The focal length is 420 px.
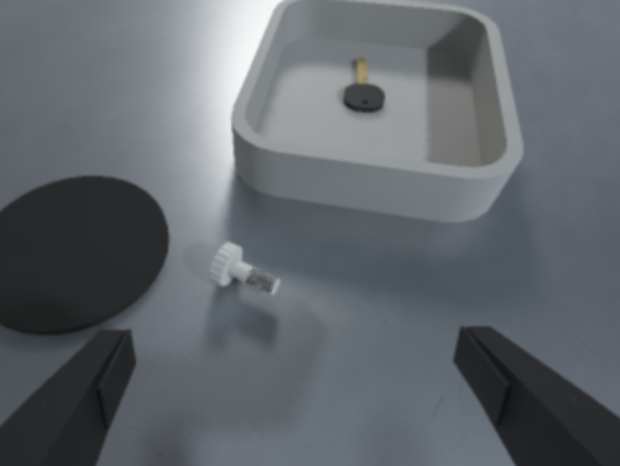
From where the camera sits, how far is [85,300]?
0.17 meters

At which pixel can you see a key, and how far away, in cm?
[362, 92], 28.3 cm

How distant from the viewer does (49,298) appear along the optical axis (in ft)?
0.57

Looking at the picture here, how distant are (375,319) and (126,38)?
0.930ft

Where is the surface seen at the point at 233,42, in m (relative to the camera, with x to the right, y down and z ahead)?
(-0.059, -0.143, 0.325)

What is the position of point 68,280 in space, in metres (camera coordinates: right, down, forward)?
(-0.109, 0.021, 0.181)

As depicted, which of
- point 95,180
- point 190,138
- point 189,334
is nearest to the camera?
point 189,334

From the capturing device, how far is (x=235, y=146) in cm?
22.2

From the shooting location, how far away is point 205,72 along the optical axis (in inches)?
11.73

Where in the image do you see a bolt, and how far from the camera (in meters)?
(232, 266), 0.183 meters

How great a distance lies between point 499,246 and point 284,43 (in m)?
0.20

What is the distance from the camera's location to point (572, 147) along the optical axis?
0.27 metres

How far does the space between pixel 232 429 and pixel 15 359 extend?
0.312ft

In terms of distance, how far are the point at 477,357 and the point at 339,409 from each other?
63mm

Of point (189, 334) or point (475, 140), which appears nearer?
point (189, 334)

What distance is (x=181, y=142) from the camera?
251 millimetres

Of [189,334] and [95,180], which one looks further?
[95,180]

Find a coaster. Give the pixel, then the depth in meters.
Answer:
[68,255], 0.189 meters

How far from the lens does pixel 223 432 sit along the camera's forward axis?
0.15 m

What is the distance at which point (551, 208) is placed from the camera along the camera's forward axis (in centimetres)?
24.0

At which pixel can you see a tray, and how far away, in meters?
[416,119], 0.275 meters
